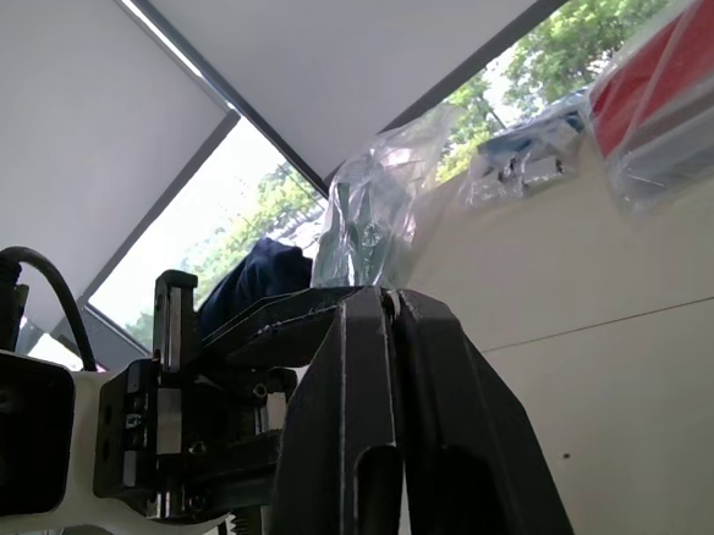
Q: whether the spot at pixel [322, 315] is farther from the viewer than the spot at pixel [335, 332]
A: Yep.
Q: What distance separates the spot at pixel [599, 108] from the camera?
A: About 36.9 centimetres.
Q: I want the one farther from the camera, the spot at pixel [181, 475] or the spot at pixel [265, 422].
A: The spot at pixel [265, 422].
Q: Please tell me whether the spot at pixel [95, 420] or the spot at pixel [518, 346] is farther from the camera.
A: The spot at pixel [518, 346].
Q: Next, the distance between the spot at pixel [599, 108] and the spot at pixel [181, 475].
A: About 37.8 centimetres.
